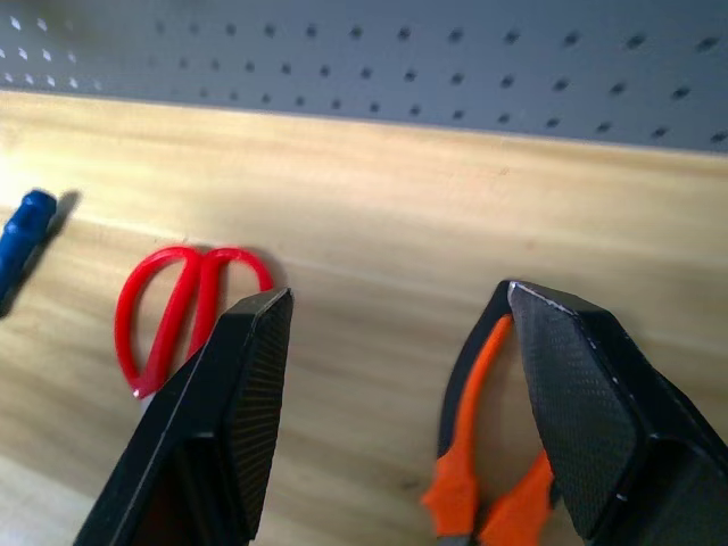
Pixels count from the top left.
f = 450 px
Am I right that pixel (427,506) is closer to the camera than pixel (250,43), or not?
yep
Taking 10 cm as the threshold, is pixel (573,155) beyond it from the camera?
yep
camera to pixel (539,362) distance pls
8.7 cm
From the camera, how far is pixel (377,466)?
18.0 cm
depth of pixel (172,170)
28.6 cm
Distance from pixel (172,170) to pixel (427,506)?
24.5 cm
